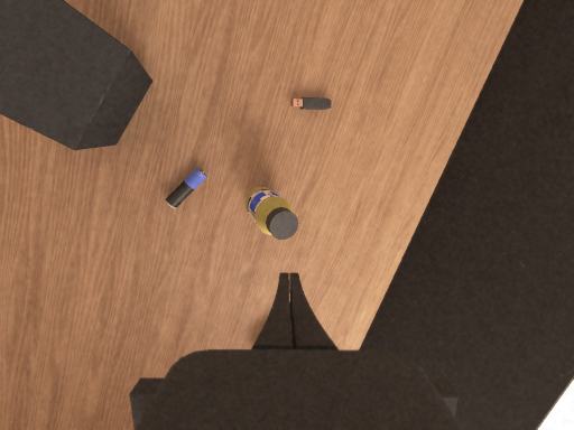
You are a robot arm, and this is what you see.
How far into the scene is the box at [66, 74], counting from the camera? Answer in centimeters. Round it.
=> The box at [66, 74] sits about 13 cm away.
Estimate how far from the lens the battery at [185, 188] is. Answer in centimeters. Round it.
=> 24 cm or so.
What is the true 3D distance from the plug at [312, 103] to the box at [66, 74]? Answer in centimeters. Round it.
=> It comes to 22 cm.
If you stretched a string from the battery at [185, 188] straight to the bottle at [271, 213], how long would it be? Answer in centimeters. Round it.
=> approx 10 cm
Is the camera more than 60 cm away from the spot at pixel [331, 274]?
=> nope
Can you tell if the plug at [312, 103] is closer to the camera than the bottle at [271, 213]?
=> nope
